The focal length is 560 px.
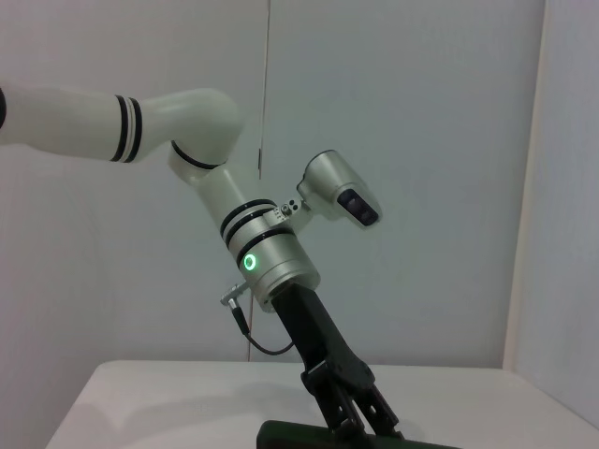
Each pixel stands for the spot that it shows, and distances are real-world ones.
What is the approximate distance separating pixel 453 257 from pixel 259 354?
308 millimetres

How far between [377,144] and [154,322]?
38.5 cm

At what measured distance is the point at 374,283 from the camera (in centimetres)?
80.4

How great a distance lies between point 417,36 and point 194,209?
0.377 meters

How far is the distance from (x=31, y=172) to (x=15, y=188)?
28 mm

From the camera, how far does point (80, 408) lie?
0.614m

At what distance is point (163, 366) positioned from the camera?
28.80 inches

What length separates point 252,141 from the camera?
2.455 feet

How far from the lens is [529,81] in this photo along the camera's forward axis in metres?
0.808

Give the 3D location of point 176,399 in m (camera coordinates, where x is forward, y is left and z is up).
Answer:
(0.636, 0.144, -0.194)

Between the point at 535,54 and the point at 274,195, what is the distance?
418 mm

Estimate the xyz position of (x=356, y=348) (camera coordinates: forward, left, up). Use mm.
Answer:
(810, -72, -175)

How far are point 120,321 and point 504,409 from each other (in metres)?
0.496

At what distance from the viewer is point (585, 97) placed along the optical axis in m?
0.700

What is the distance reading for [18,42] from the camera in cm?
69.6

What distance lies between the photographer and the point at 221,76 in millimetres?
730

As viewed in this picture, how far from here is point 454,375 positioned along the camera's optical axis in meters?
0.785

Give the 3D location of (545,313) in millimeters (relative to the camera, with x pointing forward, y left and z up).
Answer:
(752, -315, -116)
